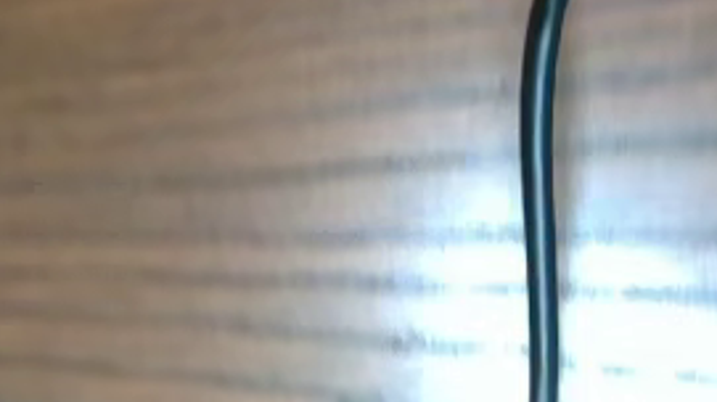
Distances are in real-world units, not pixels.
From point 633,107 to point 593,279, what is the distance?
3.4 centimetres

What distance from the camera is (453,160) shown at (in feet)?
0.53

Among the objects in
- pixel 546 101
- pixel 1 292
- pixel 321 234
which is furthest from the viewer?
pixel 1 292

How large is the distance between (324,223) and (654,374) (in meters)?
0.07

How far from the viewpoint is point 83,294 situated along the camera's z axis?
0.20 meters

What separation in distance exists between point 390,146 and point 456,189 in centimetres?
1.5

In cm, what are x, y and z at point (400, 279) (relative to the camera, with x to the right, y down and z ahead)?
(0.8, 1.5, 17.5)

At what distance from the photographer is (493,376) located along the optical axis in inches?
7.07

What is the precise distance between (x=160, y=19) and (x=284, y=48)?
0.085 ft

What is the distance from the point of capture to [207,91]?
168mm

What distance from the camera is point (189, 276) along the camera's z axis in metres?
0.19

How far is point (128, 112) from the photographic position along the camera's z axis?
17.4cm

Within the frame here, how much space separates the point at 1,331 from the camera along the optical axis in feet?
0.68

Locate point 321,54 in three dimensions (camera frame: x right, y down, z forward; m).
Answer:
(-0.007, -0.028, 0.159)

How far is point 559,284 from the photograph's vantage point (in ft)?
0.55

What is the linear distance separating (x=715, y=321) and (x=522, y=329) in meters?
0.03

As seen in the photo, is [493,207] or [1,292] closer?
[493,207]

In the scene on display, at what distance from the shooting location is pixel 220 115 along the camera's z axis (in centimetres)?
16.9

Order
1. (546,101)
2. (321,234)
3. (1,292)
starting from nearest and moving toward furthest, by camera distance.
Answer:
(546,101) → (321,234) → (1,292)

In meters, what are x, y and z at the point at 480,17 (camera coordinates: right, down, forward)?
(0.021, -0.032, 0.149)

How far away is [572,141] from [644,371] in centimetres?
4.8
